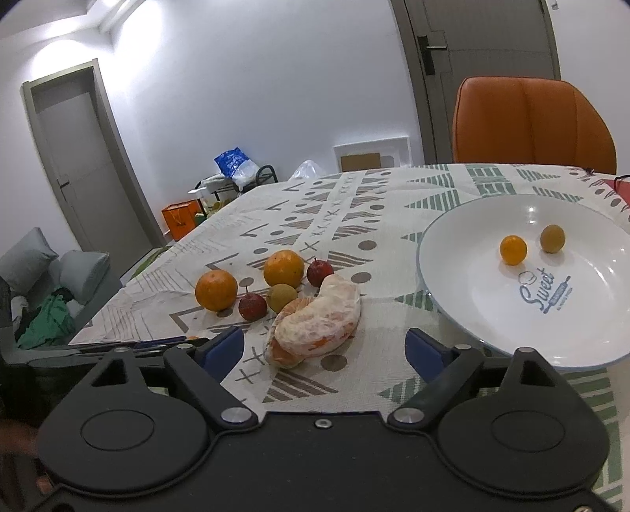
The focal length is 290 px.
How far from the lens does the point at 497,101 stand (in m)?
0.545

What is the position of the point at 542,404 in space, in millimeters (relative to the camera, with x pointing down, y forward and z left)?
(35, 50, -53)

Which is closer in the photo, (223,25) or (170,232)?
(223,25)

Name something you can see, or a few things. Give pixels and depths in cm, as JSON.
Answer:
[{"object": "small orange fruit", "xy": [513, 250], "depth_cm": 20.8}, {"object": "white plate", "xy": [453, 284], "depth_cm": 20.4}, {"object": "small greenish fruit", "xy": [552, 238], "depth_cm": 20.1}, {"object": "peeled segments", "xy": [315, 323], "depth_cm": 19.9}, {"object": "orange chair", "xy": [532, 122], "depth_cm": 54.4}]

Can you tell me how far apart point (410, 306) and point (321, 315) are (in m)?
0.069

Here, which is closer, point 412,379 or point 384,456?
point 384,456

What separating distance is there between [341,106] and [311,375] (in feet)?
5.503

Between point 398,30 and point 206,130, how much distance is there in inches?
58.83

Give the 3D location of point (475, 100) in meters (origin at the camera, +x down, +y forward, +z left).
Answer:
(-0.376, 0.551, -0.359)

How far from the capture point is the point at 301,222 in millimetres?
393

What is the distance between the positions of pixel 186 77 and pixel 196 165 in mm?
733

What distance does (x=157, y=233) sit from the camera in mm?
2512

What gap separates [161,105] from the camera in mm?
1892

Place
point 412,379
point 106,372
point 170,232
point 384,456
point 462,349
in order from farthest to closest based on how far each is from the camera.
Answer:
point 170,232, point 412,379, point 462,349, point 106,372, point 384,456

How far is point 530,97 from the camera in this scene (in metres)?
0.525

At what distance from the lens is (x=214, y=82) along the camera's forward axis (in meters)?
1.675

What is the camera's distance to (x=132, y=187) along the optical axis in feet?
7.299

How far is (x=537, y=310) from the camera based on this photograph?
0.170 meters
